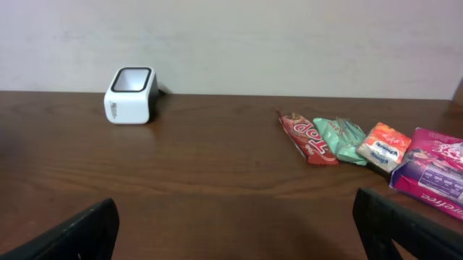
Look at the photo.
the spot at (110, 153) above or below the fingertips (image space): Above.
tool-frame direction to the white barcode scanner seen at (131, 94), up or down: Down.
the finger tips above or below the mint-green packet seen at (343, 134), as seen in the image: Below.
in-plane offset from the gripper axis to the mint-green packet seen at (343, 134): Right: 19.2cm, down: 10.3cm.
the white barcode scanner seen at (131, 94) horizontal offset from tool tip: Left: 19.5cm.
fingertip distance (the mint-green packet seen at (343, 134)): 36.2cm.
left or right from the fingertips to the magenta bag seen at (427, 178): Right.
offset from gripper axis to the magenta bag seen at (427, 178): Right: 25.0cm, down: 10.8cm.
